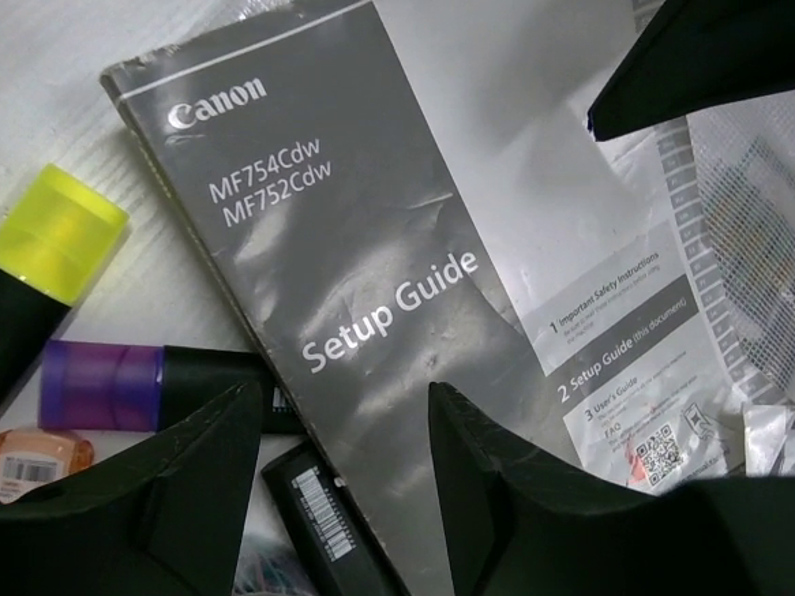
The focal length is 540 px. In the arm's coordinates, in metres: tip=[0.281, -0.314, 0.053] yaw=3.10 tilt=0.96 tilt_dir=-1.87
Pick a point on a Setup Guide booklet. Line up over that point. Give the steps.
Setup Guide booklet: at (278, 126)
Going straight down, the gripper lands at: (321, 388)
Gap right in the picture ≈ -0.015 m
Gap up in the picture ≈ 0.079 m
Picture right, in the arm's axes = (cos(yaw), sin(yaw)) = (cos(3.10), sin(3.10)) = (-0.999, 0.042)
Picture up, in the arm's axes = (-sin(yaw), cos(yaw)) = (-0.042, -0.999)
Move = gap right · picture right + gap up · picture up = -0.015 · (-0.999, 0.042) + 0.079 · (-0.042, -0.999) = (0.012, -0.080) m
Goal = tip + move = (0.281, -0.314) + (0.012, -0.080) = (0.293, -0.394) m
Length of the move = √(0.012² + (-0.080)²) = 0.081 m
Lined up before the move (within 0.02 m)? 0.081 ≥ 0.02, so no
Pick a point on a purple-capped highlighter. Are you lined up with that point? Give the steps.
Purple-capped highlighter: at (96, 385)
Going straight down, the gripper lands at: (321, 388)
Gap right in the picture ≈ -0.066 m
Gap up in the picture ≈ 0.002 m
Picture right, in the arm's axes = (cos(yaw), sin(yaw)) = (cos(3.10), sin(3.10)) = (-0.999, 0.042)
Picture up, in the arm's axes = (-sin(yaw), cos(yaw)) = (-0.042, -0.999)
Move = gap right · picture right + gap up · picture up = -0.066 · (-0.999, 0.042) + 0.002 · (-0.042, -0.999) = (0.066, -0.005) m
Goal = tip + move = (0.281, -0.314) + (0.066, -0.005) = (0.347, -0.319) m
Length of the move = √(0.066² + (-0.005)²) = 0.066 m
Lined up (within 0.02 m)? 0.066 ≥ 0.02, so no
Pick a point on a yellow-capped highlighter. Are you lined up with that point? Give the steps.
Yellow-capped highlighter: at (36, 266)
Going straight down, the gripper lands at: (321, 388)
Gap right in the picture ≈ -0.081 m
Gap up in the picture ≈ 0.036 m
Picture right, in the arm's axes = (cos(yaw), sin(yaw)) = (cos(3.10), sin(3.10)) = (-0.999, 0.042)
Picture up, in the arm's axes = (-sin(yaw), cos(yaw)) = (-0.042, -0.999)
Move = gap right · picture right + gap up · picture up = -0.081 · (-0.999, 0.042) + 0.036 · (-0.042, -0.999) = (0.079, -0.039) m
Goal = tip + move = (0.281, -0.314) + (0.079, -0.039) = (0.360, -0.353) m
Length of the move = √(0.079² + (-0.039)²) = 0.088 m
Lined up (within 0.02 m)? 0.088 ≥ 0.02, so no
